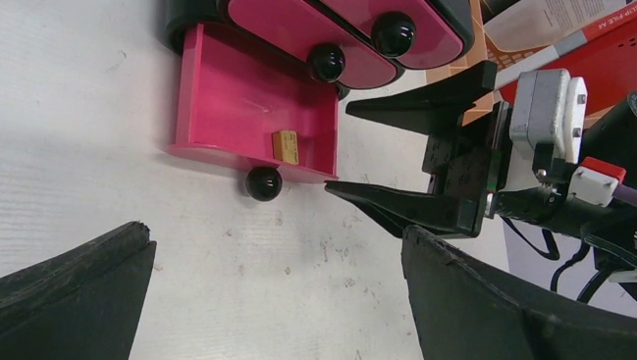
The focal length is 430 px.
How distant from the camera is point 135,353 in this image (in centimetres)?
26.6

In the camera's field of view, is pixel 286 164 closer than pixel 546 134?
No

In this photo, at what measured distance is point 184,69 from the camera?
1.012 feet

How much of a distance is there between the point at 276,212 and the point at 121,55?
0.187 metres

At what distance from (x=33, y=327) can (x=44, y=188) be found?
0.195 meters

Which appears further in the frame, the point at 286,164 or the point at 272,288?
the point at 272,288

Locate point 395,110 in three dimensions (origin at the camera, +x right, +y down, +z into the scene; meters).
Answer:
(0.060, -0.055, 0.342)

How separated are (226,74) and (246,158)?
0.271ft

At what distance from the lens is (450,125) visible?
1.111 feet

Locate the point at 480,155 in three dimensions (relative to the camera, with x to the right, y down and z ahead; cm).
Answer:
(10.7, -1.6, 29.1)

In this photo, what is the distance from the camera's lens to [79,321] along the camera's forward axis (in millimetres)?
95

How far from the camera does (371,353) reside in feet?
1.576

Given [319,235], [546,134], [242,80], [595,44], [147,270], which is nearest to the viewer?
[147,270]

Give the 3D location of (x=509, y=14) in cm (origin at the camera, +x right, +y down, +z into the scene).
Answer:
(35.0, -30.5, 80.4)

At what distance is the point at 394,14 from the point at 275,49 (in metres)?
0.094

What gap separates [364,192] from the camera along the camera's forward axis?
0.327m

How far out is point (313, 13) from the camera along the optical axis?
287mm

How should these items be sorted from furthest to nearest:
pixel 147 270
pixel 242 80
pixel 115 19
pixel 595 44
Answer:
pixel 595 44, pixel 242 80, pixel 115 19, pixel 147 270

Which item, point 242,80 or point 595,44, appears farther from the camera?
point 595,44

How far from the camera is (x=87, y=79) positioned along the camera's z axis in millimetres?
272

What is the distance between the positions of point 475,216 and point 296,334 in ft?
0.671

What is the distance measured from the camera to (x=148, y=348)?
0.274m
